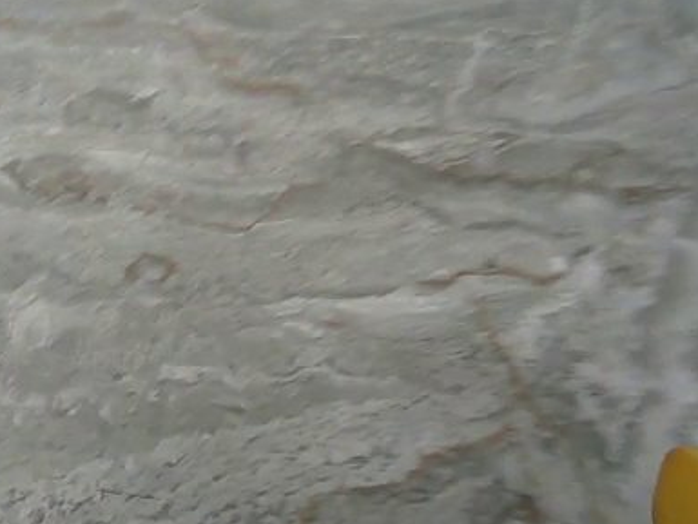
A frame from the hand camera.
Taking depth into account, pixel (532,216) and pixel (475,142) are 3.7 centimeters apart.
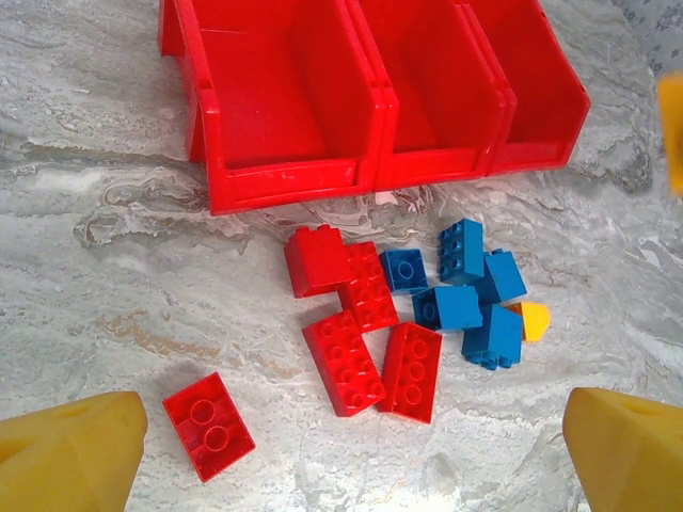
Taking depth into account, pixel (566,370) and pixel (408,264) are 19.3 centimeters apart.
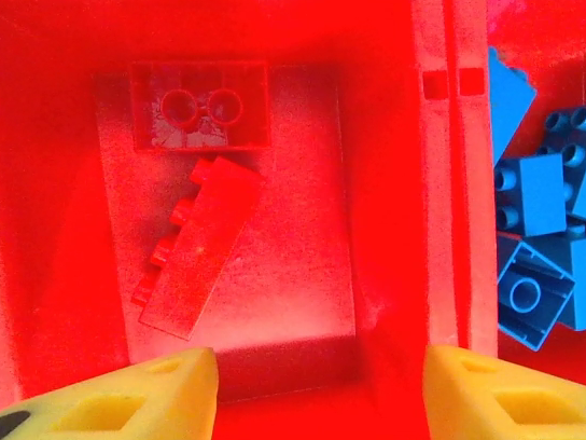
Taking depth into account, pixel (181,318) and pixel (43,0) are 10.4 centimeters apart.
